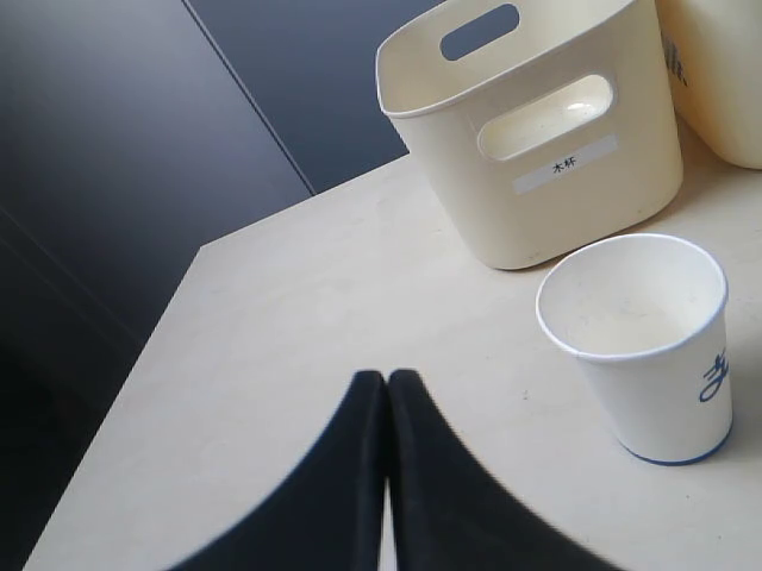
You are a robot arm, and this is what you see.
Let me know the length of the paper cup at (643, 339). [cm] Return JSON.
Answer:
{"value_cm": 10.9}
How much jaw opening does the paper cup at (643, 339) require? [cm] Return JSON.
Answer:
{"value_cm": 6.9}
